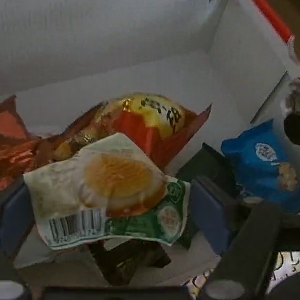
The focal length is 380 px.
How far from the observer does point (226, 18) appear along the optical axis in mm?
344

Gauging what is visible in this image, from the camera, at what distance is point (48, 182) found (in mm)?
138

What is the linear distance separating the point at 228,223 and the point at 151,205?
0.042 meters

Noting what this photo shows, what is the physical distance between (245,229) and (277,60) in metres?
0.243

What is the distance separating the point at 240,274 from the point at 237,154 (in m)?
0.227

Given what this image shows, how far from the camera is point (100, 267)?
0.761 ft

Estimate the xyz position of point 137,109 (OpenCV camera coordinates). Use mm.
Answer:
(-8, -27, 251)

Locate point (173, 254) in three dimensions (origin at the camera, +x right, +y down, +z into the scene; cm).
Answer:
(1.9, 8.1, 28.2)

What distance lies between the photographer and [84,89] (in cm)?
34.0

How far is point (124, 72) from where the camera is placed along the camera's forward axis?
0.357 m

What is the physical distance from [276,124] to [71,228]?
23.8 centimetres

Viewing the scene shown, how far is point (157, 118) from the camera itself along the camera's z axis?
249 millimetres

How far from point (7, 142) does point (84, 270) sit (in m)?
0.100

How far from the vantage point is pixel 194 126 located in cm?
27.3

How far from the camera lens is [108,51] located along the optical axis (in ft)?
1.086

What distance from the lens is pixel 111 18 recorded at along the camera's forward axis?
0.297 meters

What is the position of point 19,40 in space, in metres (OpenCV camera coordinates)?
(-0.102, -0.084, 0.273)

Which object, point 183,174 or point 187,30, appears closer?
point 183,174

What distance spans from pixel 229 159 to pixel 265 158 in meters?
0.030
